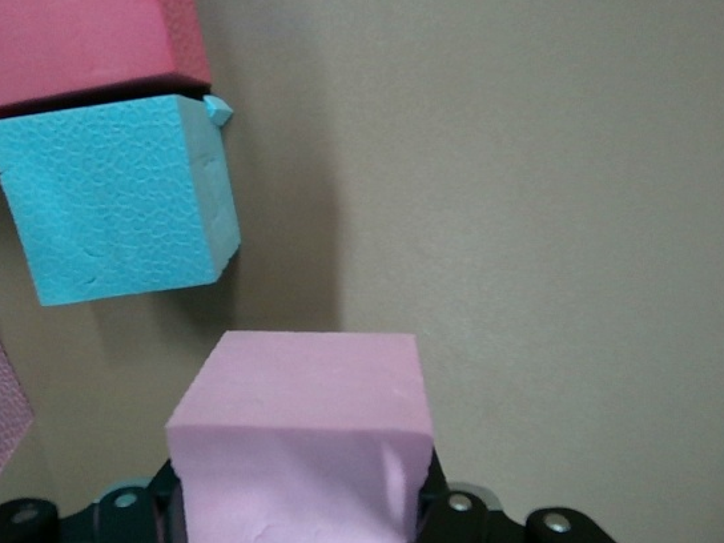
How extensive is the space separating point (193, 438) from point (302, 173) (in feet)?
0.419

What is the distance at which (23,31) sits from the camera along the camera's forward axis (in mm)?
141

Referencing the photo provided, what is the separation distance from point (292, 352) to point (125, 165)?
75mm

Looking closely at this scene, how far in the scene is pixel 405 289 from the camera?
23.4cm

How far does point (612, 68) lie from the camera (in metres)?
0.214

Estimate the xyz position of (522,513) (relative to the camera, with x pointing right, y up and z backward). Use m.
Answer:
(0.084, -0.127, -0.273)

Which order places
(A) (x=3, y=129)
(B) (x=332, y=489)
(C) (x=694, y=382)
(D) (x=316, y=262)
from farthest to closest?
(C) (x=694, y=382) → (D) (x=316, y=262) → (A) (x=3, y=129) → (B) (x=332, y=489)

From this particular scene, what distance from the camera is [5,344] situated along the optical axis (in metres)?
0.225

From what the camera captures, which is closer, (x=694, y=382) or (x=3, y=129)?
(x=3, y=129)

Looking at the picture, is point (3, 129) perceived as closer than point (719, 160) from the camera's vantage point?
Yes

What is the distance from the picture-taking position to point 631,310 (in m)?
0.245

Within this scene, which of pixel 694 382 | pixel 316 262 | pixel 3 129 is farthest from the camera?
pixel 694 382

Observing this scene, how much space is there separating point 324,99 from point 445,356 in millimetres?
127

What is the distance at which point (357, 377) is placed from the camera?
13.7cm

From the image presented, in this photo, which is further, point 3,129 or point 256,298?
point 256,298

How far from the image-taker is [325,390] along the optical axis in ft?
0.430

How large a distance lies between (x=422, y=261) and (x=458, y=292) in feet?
0.074

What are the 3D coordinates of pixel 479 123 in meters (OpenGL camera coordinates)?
(0.049, 0.062, -0.216)

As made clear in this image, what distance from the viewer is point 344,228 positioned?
22.4 centimetres

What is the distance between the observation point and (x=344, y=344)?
156 millimetres

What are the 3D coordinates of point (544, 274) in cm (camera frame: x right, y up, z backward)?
(8.3, -0.2, -23.7)

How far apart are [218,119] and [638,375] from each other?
22.7 centimetres

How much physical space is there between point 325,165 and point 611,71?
0.124m
